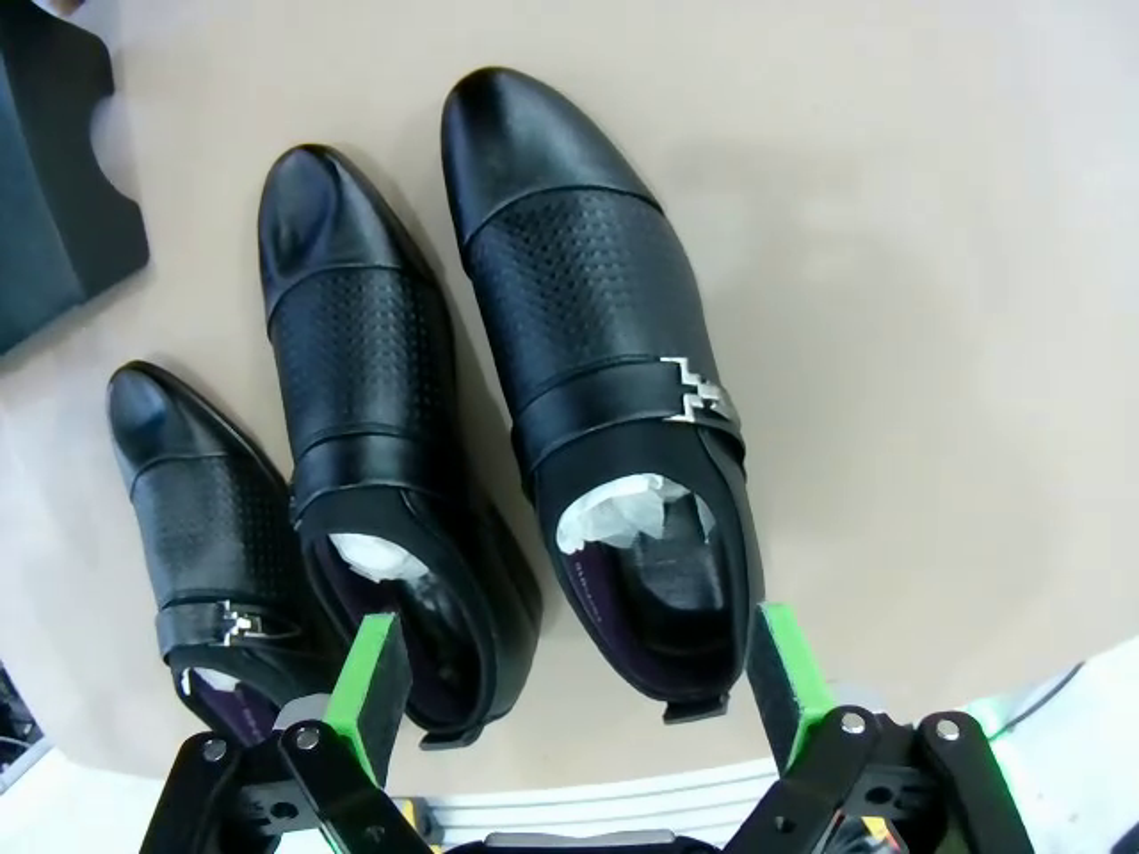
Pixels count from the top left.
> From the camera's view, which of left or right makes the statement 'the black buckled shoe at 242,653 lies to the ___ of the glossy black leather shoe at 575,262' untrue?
right
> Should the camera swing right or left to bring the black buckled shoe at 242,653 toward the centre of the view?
left
